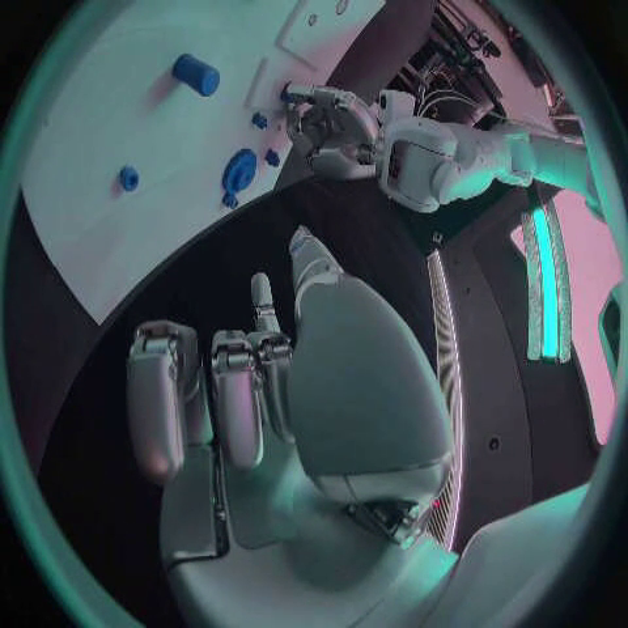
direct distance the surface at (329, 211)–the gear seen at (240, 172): 1.06 m.
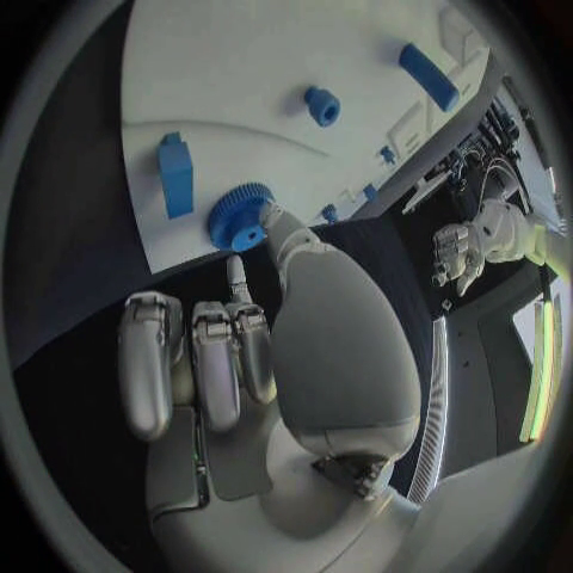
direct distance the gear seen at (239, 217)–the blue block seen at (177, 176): 0.07 m.
